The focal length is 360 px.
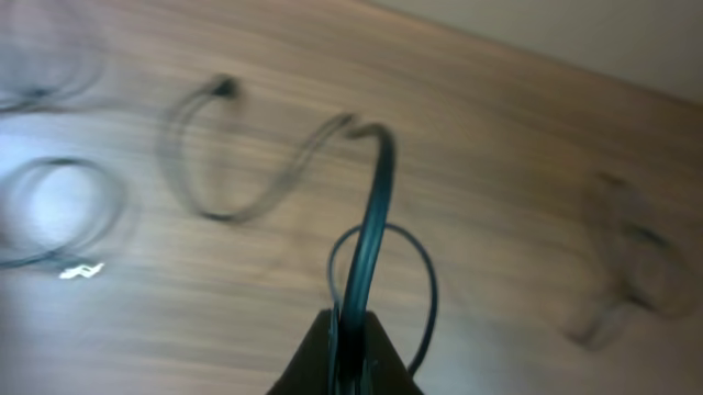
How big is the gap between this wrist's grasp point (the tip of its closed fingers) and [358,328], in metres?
0.011

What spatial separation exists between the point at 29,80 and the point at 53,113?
0.043 meters

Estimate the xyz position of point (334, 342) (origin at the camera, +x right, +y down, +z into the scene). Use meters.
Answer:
(-0.003, 0.031, 0.075)

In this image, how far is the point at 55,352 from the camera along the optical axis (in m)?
0.305

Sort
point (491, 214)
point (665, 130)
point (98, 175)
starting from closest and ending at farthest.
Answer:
point (98, 175) → point (491, 214) → point (665, 130)

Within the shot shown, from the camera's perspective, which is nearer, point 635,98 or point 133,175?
point 133,175

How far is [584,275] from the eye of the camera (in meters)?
0.458

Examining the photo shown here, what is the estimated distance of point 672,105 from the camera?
589mm

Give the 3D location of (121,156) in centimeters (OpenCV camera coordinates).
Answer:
(-23.0, -4.1, 35.9)

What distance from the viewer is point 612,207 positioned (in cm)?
49.9

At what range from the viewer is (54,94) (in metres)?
0.360

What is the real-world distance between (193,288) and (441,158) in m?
0.318

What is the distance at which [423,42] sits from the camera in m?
0.494

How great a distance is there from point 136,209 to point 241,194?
10.1 cm

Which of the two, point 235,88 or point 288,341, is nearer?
point 288,341

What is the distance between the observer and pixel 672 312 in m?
0.476

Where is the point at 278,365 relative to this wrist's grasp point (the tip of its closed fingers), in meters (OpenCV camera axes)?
(-0.067, 0.130, 0.249)

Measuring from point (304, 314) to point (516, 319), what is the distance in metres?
0.251

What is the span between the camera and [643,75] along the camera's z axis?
22.12 inches

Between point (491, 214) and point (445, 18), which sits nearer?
point (491, 214)

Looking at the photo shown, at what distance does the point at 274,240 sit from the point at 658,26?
22.63 inches

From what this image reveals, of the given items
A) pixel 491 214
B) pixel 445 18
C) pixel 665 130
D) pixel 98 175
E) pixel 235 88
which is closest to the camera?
pixel 98 175

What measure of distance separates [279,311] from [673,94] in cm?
72.3

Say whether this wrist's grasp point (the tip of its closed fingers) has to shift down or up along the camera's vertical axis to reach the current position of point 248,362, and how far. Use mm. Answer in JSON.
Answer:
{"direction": "down", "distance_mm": 124}

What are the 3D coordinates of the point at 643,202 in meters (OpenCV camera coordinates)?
(0.432, 0.009, 0.516)

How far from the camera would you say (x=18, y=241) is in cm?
31.9

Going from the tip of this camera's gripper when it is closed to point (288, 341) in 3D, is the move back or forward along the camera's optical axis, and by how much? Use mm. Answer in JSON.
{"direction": "forward", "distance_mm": 257}
